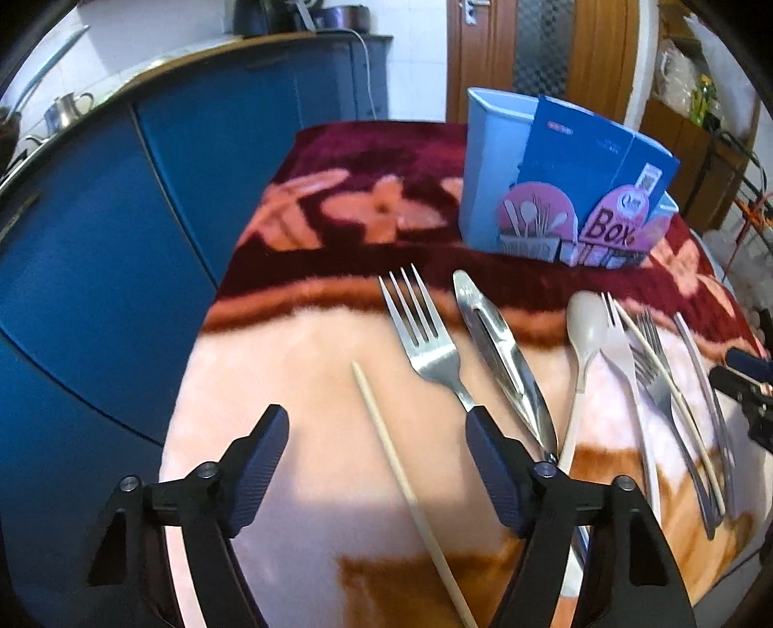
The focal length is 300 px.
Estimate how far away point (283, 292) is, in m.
0.184
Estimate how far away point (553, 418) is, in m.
0.129
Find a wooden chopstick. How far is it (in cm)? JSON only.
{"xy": [417, 515], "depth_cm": 11.0}
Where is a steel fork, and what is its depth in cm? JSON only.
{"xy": [430, 349], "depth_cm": 15.5}
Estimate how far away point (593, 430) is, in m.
0.122
